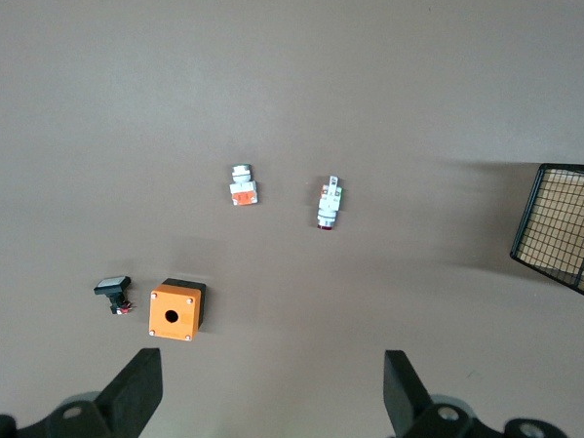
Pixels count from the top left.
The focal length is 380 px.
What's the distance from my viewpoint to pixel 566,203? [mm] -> 521 mm.
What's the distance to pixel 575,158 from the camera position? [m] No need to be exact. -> 0.58 m.
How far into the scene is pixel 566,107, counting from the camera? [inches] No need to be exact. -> 22 in.
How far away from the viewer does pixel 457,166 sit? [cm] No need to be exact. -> 59 cm.
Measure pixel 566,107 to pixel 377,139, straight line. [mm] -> 288 mm.
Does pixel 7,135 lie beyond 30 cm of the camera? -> Yes.
